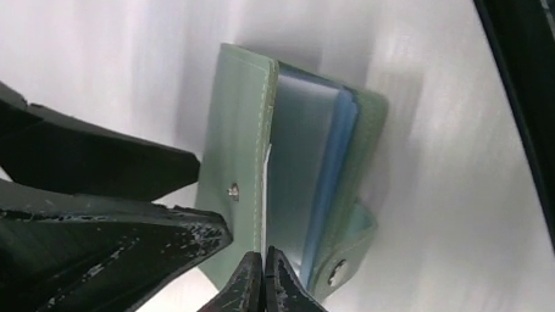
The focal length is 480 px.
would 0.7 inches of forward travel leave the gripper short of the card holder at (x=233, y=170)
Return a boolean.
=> true
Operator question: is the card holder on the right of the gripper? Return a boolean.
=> false
